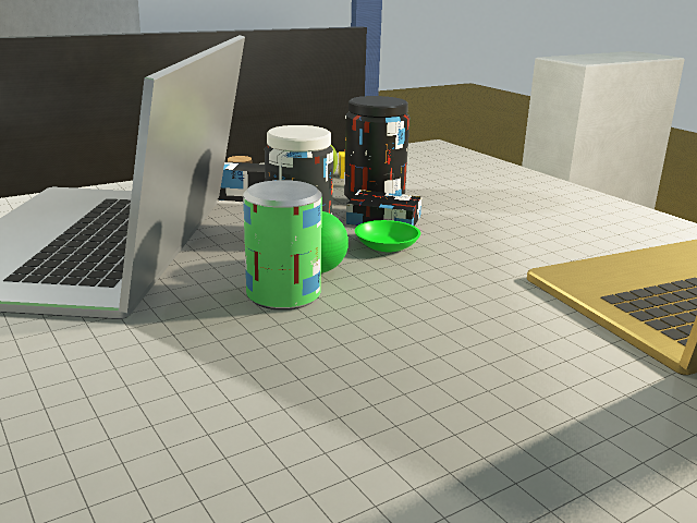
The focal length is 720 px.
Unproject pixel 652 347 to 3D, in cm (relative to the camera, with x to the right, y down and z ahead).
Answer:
(26.3, 7.4, 61.8)

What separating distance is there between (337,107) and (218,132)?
70.4 centimetres

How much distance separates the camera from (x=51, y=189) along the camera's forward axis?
3.213ft

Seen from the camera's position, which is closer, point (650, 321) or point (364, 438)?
point (364, 438)

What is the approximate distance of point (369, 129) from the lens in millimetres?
938

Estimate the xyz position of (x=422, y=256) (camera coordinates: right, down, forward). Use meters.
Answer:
(0.084, -0.006, 0.822)

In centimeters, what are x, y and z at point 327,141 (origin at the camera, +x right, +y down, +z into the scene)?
(-2.4, -13.4, 79.9)

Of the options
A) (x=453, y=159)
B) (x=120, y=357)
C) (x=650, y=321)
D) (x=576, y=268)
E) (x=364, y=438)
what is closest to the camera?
(x=364, y=438)

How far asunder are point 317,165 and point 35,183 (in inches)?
27.23

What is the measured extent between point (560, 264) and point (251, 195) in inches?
13.74

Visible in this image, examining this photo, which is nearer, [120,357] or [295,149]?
[120,357]

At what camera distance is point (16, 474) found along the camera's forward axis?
46.3 centimetres

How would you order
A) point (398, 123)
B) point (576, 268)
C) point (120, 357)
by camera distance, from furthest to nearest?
1. point (398, 123)
2. point (576, 268)
3. point (120, 357)

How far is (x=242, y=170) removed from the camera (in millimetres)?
970

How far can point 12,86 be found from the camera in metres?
1.182

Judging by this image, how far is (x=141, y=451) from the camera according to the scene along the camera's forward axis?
1.598 ft

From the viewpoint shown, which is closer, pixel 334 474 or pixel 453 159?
pixel 334 474

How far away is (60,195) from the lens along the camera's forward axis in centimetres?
95.4

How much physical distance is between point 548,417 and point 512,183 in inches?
24.59

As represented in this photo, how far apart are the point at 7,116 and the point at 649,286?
1026 millimetres

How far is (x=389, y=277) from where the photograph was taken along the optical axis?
0.766 m

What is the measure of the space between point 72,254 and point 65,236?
0.177 ft

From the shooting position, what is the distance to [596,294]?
710 millimetres
